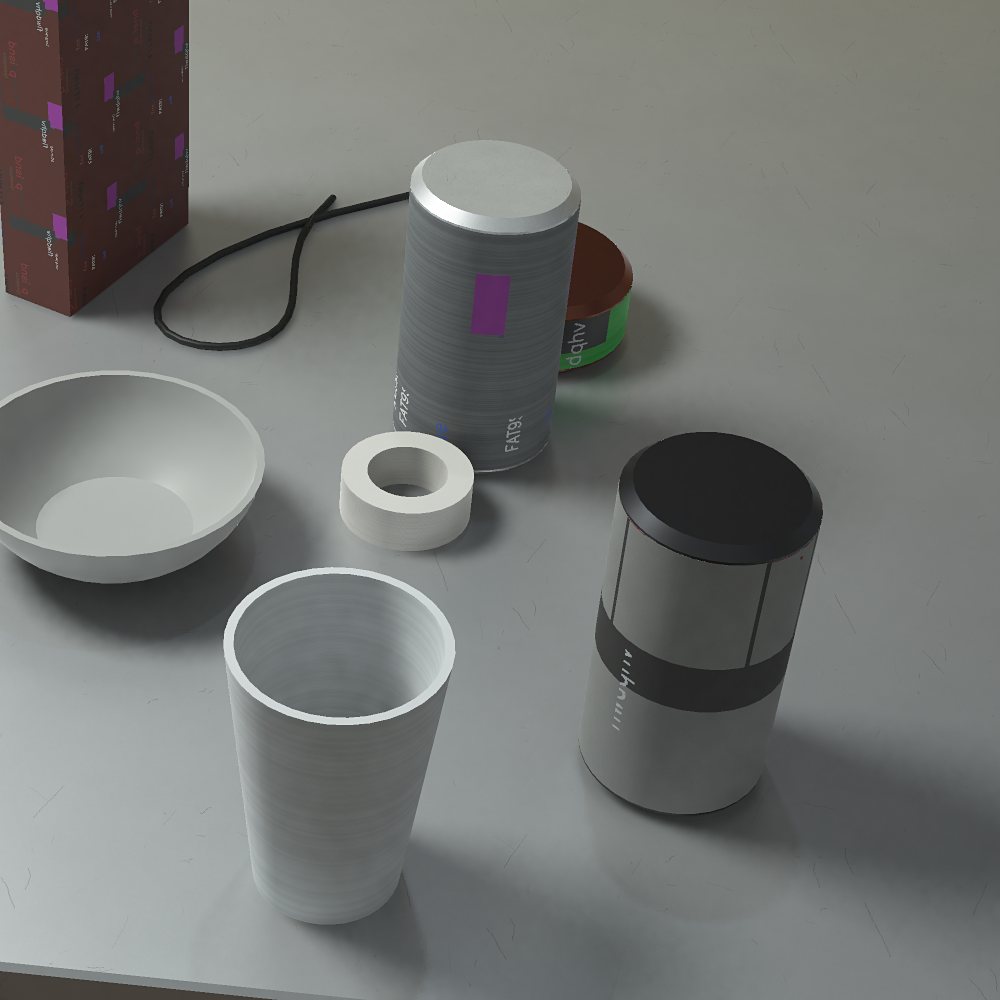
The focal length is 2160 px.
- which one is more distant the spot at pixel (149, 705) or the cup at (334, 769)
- the spot at pixel (149, 705)
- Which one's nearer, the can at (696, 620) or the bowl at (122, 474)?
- the can
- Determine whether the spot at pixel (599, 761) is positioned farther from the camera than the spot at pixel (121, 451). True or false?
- false
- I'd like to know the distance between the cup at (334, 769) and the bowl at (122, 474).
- 25.6 cm
